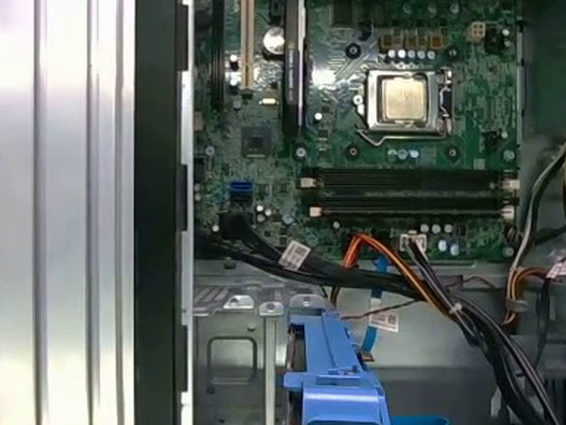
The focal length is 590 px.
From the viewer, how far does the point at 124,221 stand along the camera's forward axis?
1.466 ft

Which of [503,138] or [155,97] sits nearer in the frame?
[155,97]

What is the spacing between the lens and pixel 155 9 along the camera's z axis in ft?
0.908

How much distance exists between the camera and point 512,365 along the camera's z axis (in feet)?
1.145

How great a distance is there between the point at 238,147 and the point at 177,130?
0.159 meters

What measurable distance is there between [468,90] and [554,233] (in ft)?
0.421

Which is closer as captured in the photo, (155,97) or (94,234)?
(155,97)

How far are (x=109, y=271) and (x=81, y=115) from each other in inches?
4.76

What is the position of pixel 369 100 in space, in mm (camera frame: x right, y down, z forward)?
(64, -82, 432)

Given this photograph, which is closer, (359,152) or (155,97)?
(155,97)

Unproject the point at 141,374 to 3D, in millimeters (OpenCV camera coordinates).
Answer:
(-65, 75, 269)

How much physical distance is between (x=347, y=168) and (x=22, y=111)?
25.1 centimetres

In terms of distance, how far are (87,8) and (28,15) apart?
4.5cm

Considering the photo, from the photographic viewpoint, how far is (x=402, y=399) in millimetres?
448

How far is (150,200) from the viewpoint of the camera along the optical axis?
0.895 ft

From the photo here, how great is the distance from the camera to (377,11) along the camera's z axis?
44.0 cm

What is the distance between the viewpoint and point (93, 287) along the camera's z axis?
446 millimetres

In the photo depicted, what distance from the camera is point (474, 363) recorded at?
0.450 metres

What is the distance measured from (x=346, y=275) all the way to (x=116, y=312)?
0.188 meters

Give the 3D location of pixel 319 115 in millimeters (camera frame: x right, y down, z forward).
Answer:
(27, -71, 429)

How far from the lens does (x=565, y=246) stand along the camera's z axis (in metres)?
0.441
